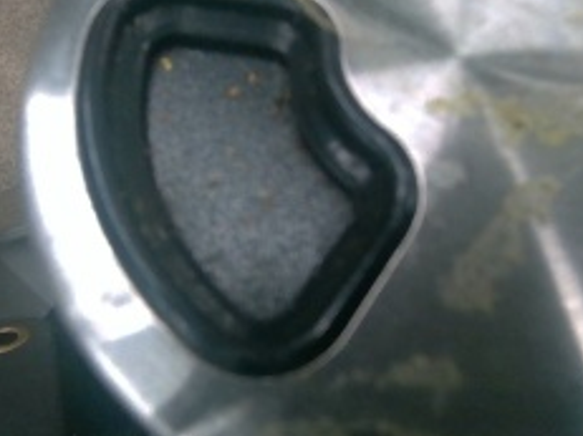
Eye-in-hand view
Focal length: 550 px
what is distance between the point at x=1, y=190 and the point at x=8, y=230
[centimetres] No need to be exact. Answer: 1 cm
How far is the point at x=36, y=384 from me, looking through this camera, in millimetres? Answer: 62 mm
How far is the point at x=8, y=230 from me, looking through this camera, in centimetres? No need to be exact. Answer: 13 cm
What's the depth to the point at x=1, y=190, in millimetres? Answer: 133 mm
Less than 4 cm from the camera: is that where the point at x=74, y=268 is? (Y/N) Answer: N
